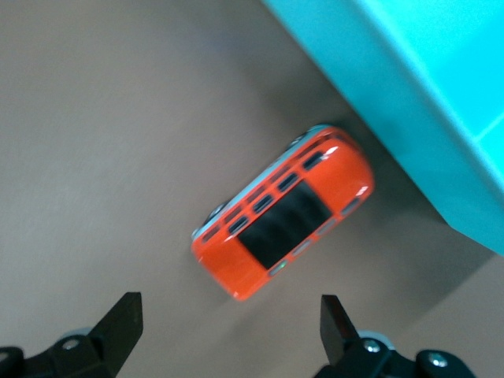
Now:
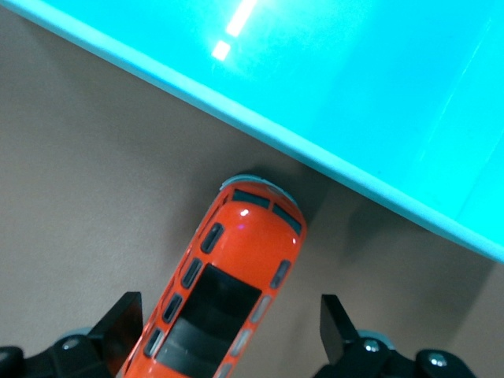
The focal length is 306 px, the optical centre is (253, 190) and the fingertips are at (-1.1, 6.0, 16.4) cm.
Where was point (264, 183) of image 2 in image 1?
[350, 136]
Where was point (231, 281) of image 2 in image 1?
[316, 197]
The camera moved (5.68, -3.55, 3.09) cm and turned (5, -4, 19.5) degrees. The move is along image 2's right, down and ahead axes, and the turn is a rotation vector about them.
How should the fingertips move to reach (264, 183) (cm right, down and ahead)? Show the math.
In image 1: (350, 136)
Lens distortion: small
With the camera's turn undone = (350, 136) rotated by (-5, 4, -19.5) degrees = (352, 129)
Disparity in x = 352 - 264 = 88 px
Pixels from centre = 352 - 253 = 99 px
Depth = (focal length * move right - pixels from centre * move ahead) / disparity = (306 * 5.68 - 99 * 3.09) / 88 = (1738.08 - 305.91) / 88 = 1432.17 / 88 = 16.3 cm
Right of the camera = (x - centre x) * depth / focal length = (264 - 253) * 16.3 / 306 = 0.6 cm
Down from the camera = (y - centre y) * depth / focal length = (183 - 190) * 16.3 / 306 = -0.4 cm
Offset = (right, down, depth) - fingertips = (0.6, -0.4, 16.3) - (-1.1, 6.0, 16.4) = (1.7, -6.4, -0.1) cm
Between the fingers? no
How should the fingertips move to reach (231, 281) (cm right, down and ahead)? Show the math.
In image 1: (316, 197)
Lens distortion: small
With the camera's turn undone = (316, 197) rotated by (-5, 4, -19.5) degrees = (342, 198)
Disparity in x = 342 - 231 = 111 px
Pixels from centre = 342 - 253 = 89 px
Depth = (focal length * move right - pixels from centre * move ahead) / disparity = (306 * 5.68 - 89 * 3.09) / 111 = (1738.08 - 275.01) / 111 = 1463.07 / 111 = 13.2 cm
Right of the camera = (x - centre x) * depth / focal length = (231 - 253) * 13.2 / 306 = -0.9 cm
Down from the camera = (y - centre y) * depth / focal length = (281 - 190) * 13.2 / 306 = 3.9 cm
Offset = (right, down, depth) - fingertips = (-0.9, 3.9, 13.2) - (-1.1, 6.0, 16.4) = (0.2, -2.1, -3.2) cm
Between the fingers? no
